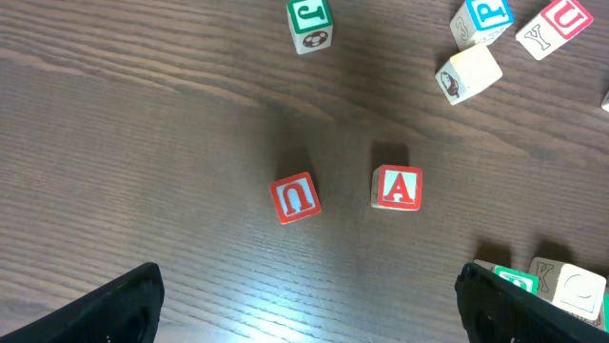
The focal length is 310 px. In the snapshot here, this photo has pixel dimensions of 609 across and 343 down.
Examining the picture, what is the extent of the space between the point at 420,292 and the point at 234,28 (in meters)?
0.267

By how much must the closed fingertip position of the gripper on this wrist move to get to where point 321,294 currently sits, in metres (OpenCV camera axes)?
(0.012, 0.061, 0.144)

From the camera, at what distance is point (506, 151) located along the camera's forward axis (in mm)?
250

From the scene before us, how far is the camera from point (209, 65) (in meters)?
0.264

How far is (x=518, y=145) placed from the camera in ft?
0.821

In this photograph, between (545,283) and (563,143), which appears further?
(563,143)

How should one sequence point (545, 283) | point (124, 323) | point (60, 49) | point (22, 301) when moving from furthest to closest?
point (60, 49), point (22, 301), point (545, 283), point (124, 323)

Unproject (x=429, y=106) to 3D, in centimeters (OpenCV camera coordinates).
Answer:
(10.2, -5.5, 25.6)

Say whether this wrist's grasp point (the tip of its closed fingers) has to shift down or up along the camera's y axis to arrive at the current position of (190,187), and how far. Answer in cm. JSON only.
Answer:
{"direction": "up", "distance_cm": 2.1}

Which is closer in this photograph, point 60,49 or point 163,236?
point 163,236

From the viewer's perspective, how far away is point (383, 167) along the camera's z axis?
22.0 centimetres

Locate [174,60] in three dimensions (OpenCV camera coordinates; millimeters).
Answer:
(-114, -96, 265)

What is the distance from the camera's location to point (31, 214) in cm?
25.1

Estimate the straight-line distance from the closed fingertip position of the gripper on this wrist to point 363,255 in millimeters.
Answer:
156

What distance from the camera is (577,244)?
0.239 metres

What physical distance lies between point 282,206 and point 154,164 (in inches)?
4.66

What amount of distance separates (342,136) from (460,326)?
17.2 centimetres

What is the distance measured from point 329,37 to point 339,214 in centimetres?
14.3

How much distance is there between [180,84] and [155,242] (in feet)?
0.435

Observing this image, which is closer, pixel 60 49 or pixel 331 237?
pixel 331 237

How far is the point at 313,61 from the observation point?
26.3cm

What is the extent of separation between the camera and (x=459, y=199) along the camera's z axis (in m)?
0.246

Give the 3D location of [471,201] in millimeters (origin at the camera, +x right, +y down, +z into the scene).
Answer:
(131, 23, 245)

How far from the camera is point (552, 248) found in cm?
23.9

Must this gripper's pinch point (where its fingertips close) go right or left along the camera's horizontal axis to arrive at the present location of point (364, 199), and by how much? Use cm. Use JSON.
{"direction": "right", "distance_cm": 4.7}

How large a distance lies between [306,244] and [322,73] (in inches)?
5.57

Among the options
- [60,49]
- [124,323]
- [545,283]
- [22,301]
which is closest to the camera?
[124,323]
